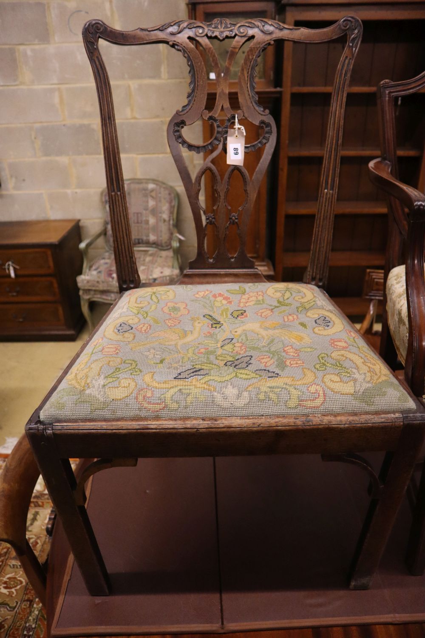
Q: Quick one: is the chair front leg near (69, 508) under 0.1 metres wide? Reply YES or NO.
A: YES
Q: Given the upholstered armchair with patterned fabric and the pierced carved splat, return the one farther from the camera.
A: The upholstered armchair with patterned fabric
Q: Camera distance of the chair front leg near (69, 508) in m?
A: 0.95 metres
Q: Checking: how far is the pierced carved splat near (216, 145) from the chair front leg near (69, 508) in m?
A: 0.82 metres
